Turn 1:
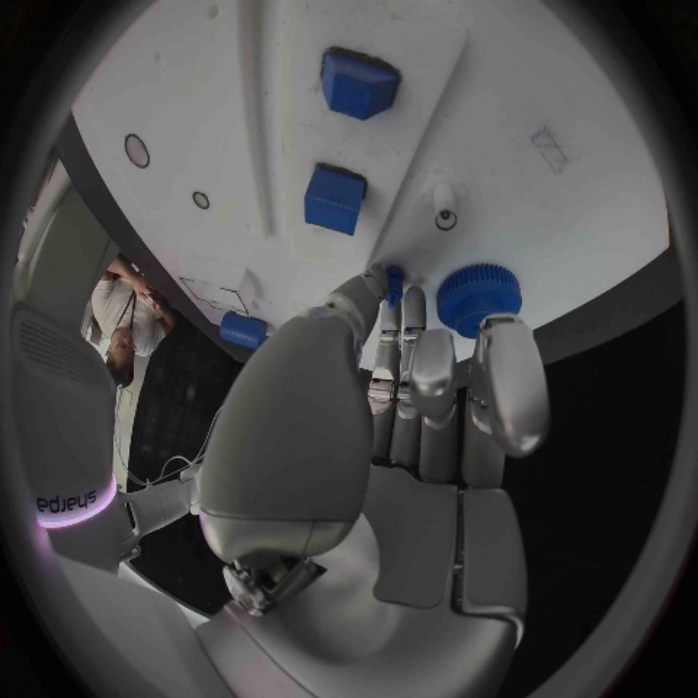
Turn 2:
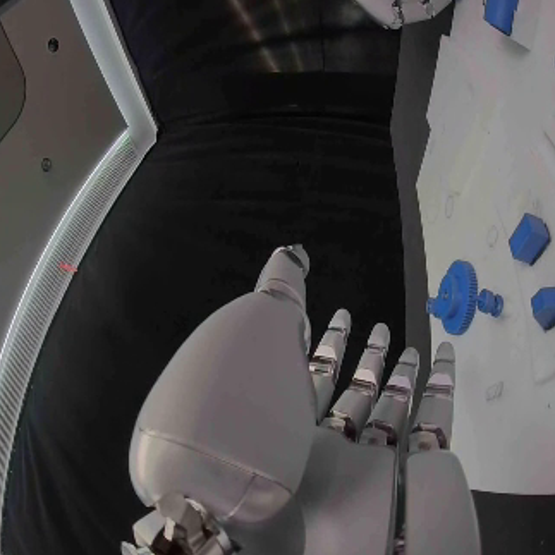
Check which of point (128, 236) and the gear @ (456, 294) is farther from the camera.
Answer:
point (128, 236)
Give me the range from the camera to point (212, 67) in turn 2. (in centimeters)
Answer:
109.7
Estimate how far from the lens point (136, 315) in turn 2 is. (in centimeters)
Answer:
86.2
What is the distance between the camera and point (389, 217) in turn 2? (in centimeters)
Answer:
76.0
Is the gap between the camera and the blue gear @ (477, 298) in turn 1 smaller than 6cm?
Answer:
nope
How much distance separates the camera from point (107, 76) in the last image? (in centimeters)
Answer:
101.9
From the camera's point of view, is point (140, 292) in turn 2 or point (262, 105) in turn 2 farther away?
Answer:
point (262, 105) in turn 2
